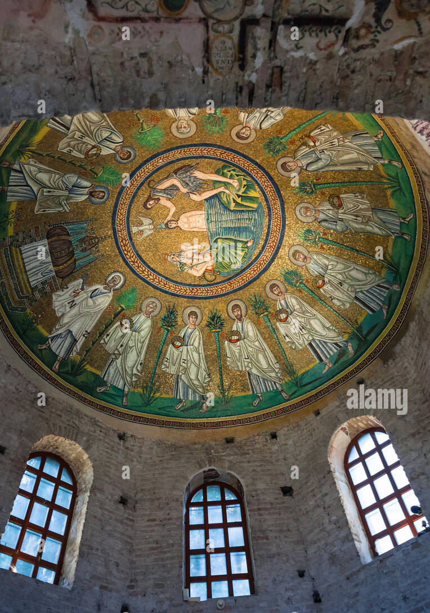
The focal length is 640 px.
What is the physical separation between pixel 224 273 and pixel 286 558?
478cm

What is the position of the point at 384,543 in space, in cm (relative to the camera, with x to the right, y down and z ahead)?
(226, 315, 866)

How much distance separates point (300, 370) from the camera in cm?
1125

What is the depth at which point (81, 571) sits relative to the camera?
859cm

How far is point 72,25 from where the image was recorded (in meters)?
4.58

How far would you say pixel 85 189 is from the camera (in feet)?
33.7

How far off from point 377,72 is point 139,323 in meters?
7.29

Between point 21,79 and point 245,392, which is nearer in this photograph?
point 21,79

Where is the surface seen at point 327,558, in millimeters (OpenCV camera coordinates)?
(1540, 3430, 8880)

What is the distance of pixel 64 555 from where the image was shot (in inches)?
349

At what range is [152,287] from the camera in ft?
37.3

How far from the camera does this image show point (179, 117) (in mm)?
9912

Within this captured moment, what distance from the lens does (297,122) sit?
9810 millimetres

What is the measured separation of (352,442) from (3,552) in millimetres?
5269

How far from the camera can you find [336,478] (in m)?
9.62

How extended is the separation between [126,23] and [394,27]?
2.00 metres

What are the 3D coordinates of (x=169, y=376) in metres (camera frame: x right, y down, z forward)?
(-0.81, 1.25, 11.42)

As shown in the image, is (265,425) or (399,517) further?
(265,425)

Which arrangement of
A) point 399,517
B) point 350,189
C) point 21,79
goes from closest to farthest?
point 21,79, point 399,517, point 350,189

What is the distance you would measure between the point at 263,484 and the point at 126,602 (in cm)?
267

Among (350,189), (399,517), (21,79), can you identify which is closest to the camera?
(21,79)

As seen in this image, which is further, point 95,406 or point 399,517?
point 95,406

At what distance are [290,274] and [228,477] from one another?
3604mm
